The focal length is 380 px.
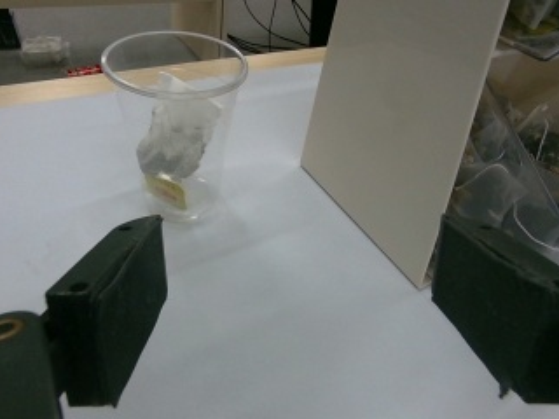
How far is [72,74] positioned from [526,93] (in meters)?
1.66

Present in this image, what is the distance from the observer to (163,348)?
182 mm

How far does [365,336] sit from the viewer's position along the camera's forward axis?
0.20 metres

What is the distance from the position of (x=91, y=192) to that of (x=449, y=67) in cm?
21.6

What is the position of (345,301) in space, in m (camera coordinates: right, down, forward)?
(0.037, 0.052, 0.215)

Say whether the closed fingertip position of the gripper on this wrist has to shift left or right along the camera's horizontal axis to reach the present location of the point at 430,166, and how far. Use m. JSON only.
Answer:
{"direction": "right", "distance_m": 0.068}

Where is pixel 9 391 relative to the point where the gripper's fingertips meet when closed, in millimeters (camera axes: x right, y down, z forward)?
(-42, 16, -65)

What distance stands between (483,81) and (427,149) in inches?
1.63

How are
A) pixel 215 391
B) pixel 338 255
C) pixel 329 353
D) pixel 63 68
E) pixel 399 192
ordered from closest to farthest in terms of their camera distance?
pixel 215 391
pixel 329 353
pixel 399 192
pixel 338 255
pixel 63 68

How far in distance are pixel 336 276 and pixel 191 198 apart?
0.320 feet

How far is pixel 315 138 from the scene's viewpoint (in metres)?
0.26

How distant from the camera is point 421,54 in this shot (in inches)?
6.92

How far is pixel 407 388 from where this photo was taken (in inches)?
7.34

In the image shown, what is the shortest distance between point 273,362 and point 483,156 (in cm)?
14.1

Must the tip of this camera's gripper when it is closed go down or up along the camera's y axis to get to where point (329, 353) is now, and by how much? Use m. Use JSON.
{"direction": "down", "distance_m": 0.066}

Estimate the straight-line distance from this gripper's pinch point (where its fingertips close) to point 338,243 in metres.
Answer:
0.13

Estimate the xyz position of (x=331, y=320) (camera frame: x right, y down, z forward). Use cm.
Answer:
(2.8, 6.0, 20.5)

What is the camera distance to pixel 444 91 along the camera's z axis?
0.564 ft

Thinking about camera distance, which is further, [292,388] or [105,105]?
[105,105]

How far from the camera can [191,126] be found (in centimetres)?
18.1

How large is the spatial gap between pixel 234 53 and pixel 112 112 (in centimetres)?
15.6

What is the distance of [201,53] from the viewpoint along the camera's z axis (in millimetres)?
208

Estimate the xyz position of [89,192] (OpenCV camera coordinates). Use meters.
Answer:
(-0.123, -0.011, 0.242)

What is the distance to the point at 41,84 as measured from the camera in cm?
35.9

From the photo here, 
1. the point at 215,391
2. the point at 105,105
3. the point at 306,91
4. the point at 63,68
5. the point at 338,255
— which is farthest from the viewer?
the point at 63,68

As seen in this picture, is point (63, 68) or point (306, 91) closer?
point (306, 91)
